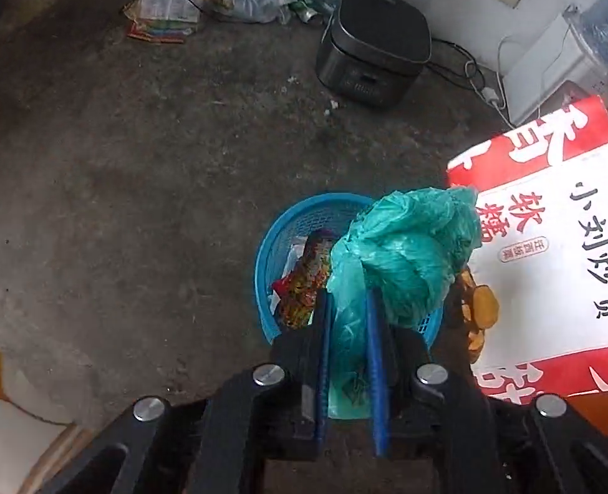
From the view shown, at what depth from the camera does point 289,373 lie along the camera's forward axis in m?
0.08

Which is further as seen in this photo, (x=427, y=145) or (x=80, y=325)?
(x=427, y=145)

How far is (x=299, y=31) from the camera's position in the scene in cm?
90.3

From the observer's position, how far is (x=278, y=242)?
1.510 ft

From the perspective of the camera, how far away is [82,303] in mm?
540

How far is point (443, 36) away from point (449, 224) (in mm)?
1227

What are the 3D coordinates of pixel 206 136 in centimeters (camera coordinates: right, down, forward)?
(-19.3, -21.1, 71.1)

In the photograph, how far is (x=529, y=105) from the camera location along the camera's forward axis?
0.95m

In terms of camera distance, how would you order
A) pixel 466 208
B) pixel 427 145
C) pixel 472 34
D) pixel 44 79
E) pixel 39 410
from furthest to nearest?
1. pixel 472 34
2. pixel 427 145
3. pixel 44 79
4. pixel 39 410
5. pixel 466 208

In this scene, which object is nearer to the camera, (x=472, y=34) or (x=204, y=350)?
(x=204, y=350)

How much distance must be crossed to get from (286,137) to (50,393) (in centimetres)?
65.3

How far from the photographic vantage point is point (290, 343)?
9.9 centimetres

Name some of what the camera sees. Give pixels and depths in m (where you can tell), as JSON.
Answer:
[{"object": "crumpled green plastic bag", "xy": [401, 255], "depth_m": 0.138}, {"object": "concrete floor", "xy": [93, 177], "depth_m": 0.616}, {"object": "red-and-white snack bag", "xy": [579, 252]}, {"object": "blue basket", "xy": [280, 239], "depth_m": 0.462}]

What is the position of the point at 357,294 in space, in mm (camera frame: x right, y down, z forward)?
(17, 16, 127)

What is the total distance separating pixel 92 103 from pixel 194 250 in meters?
0.39

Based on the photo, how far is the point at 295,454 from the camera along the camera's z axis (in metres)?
0.07

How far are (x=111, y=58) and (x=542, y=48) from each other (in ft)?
3.93

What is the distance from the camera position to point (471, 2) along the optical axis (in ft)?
3.07
